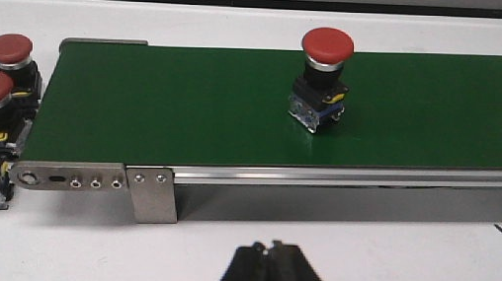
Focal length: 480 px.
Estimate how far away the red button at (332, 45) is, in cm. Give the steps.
Physical span ≈ 3.6 cm
Edge pixels: (302, 45), (353, 45)
Apparent span = 353 - 302 = 51 px
Depth = focal length * physical span / apparent span = 480 * 3.6 / 51 = 33.9 cm
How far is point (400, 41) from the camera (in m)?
0.605
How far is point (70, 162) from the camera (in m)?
0.348
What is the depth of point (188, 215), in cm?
41.1
